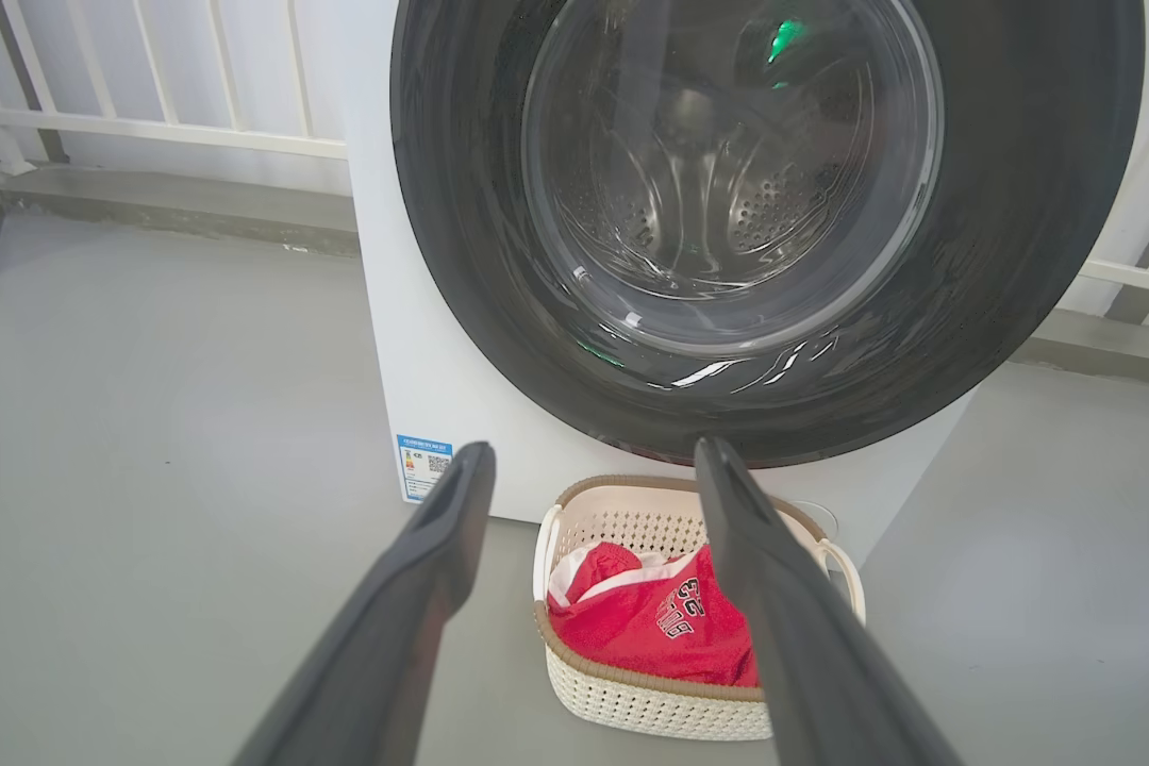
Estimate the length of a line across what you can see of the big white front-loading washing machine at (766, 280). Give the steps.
Physical size ~ 57.1 cm
Edge pixels: (367, 280), (1069, 280)
Apparent size = 1069 - 367 = 702 px
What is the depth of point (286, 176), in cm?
132.4
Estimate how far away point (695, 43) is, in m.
0.405
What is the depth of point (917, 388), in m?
0.400
